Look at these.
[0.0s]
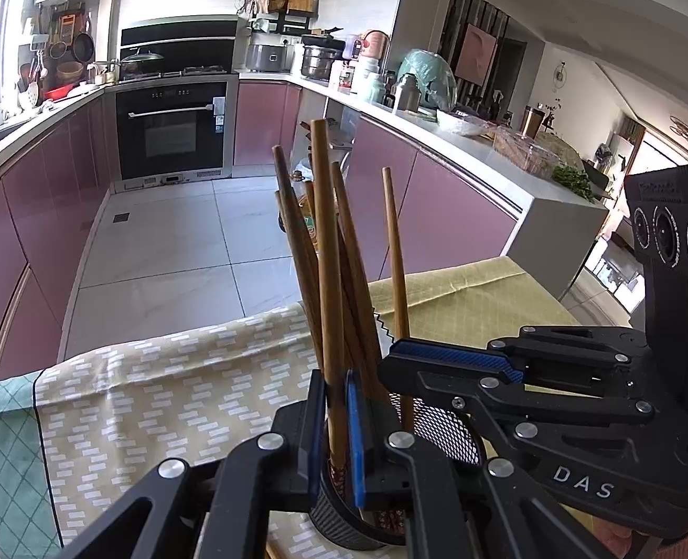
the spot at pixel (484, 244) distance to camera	75.6 cm
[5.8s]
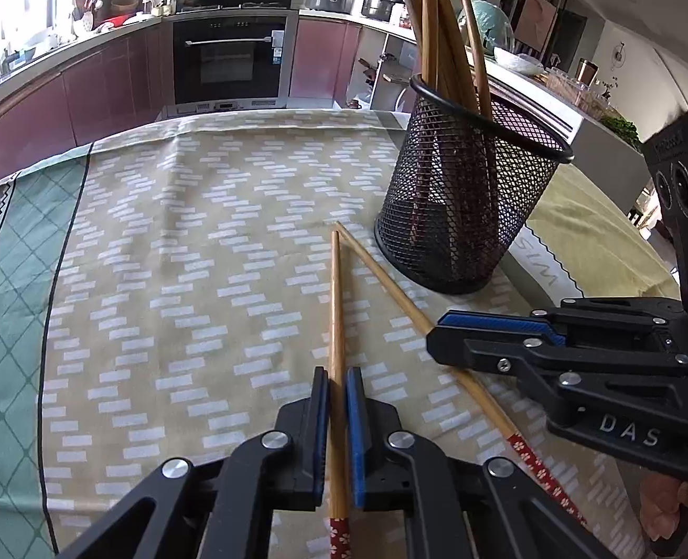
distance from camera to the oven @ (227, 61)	172.8 cm
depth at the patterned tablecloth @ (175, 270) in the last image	15.1 cm
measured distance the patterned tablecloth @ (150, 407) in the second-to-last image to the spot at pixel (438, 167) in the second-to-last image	88.3 cm
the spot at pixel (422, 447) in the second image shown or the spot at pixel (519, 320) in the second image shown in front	the spot at pixel (422, 447) in the second image shown
